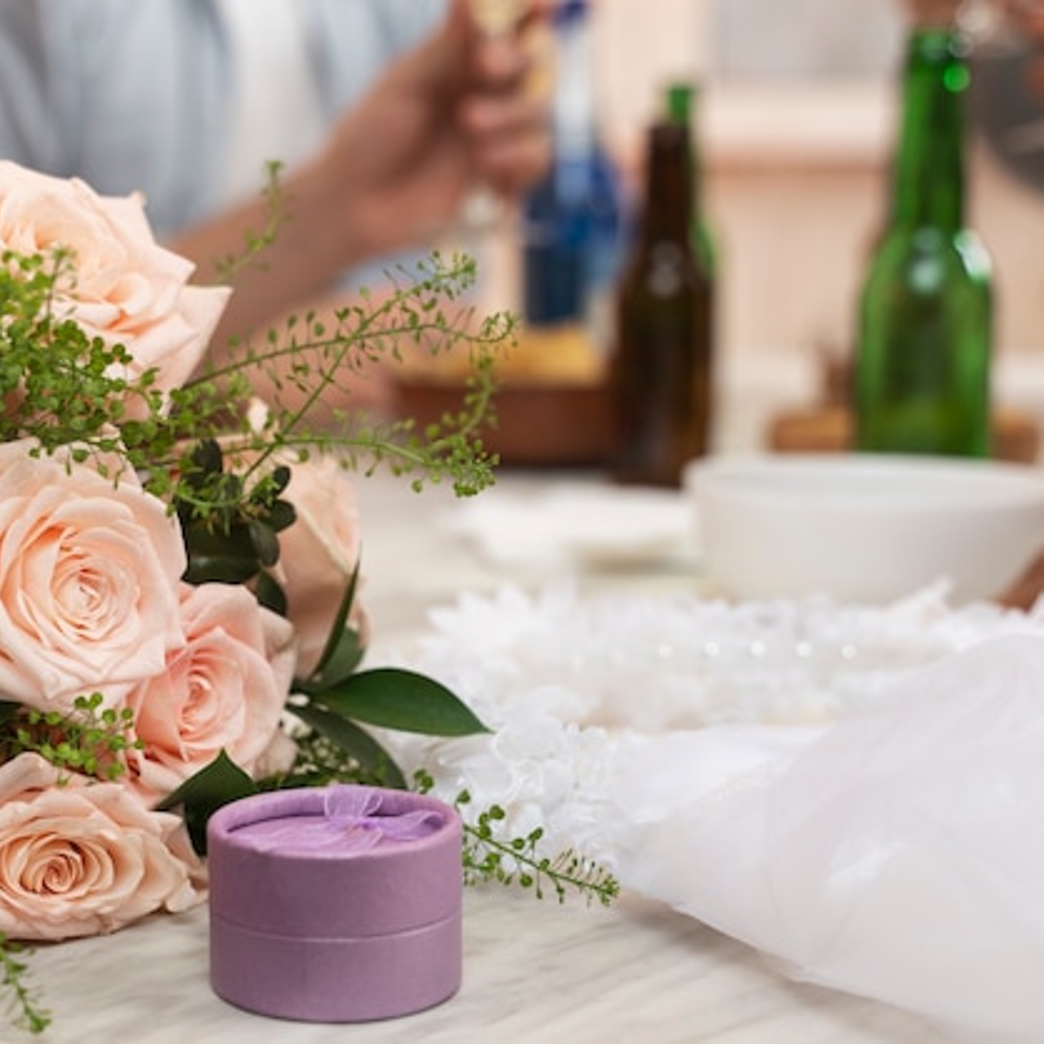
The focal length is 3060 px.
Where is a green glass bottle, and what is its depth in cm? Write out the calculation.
Position in the image: (925, 280)
Endpoints: (920, 450), (935, 26)
Size in the image = sqrt((935 - 920)^2 + (450 - 26)^2) = 424 px
True size: about 20.2 cm
Depth = focal length * true size / size in the image = 3060 * 20.2 / 424 = 145.8 cm
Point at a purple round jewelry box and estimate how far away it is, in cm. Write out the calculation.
Position in the image: (335, 902)
Endpoints: (208, 905), (460, 900)
Size in the image = sqrt((460 - 208)^2 + (905 - 900)^2) = 252 px
True size: about 6.0 cm
Depth = focal length * true size / size in the image = 3060 * 6.0 / 252 = 72.9 cm
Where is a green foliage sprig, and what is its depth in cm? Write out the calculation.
Position in the image: (523, 855)
Endpoints: (415, 785), (610, 902)
Size in the image = sqrt((610 - 415)^2 + (902 - 785)^2) = 227 px
True size: about 6.0 cm
Depth = focal length * true size / size in the image = 3060 * 6.0 / 227 = 80.9 cm
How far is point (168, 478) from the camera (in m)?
0.787
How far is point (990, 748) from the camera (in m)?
0.757
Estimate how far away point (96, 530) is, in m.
0.749
